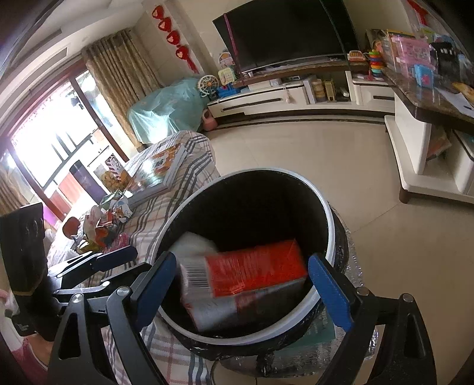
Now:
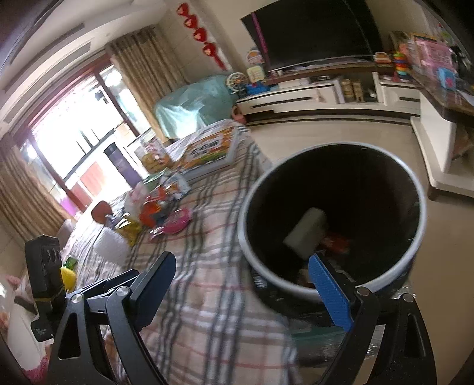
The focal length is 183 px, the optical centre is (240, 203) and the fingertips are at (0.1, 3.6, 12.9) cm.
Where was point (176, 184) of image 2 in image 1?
[121, 209]
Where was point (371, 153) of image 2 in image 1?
[291, 178]
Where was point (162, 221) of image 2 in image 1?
[110, 244]
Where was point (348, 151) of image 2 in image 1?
[268, 177]
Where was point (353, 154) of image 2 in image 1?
[273, 179]
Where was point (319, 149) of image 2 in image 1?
[241, 174]
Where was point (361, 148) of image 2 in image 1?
[281, 174]
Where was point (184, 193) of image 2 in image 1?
[128, 217]
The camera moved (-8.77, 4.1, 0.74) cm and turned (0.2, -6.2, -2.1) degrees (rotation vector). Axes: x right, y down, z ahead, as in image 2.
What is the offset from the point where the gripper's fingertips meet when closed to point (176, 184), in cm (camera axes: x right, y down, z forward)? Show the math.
In image 1: (121, 209)
Lens distortion: too large to triangulate
Depth: about 33.4 cm
Right of the camera: about -12.3 cm
Down from the camera: about -3.5 cm
From the fingertips = (right, down, depth) - fingertips = (-12.3, -3.5, 33.4) - (0.1, 3.6, 12.9) = (-12.4, -7.1, 20.5) cm
Between the fingers? no
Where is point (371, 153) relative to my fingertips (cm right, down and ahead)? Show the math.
In image 1: (291, 178)
Lens distortion: too large to triangulate
Depth: about 18.0 cm
Right of the camera: about 16.4 cm
Down from the camera: about -6.2 cm
From the fingertips = (right, down, depth) - fingertips = (16.4, -6.2, 18.0) - (0.1, 3.6, 12.9) = (16.3, -9.8, 5.1) cm
Between the fingers? no
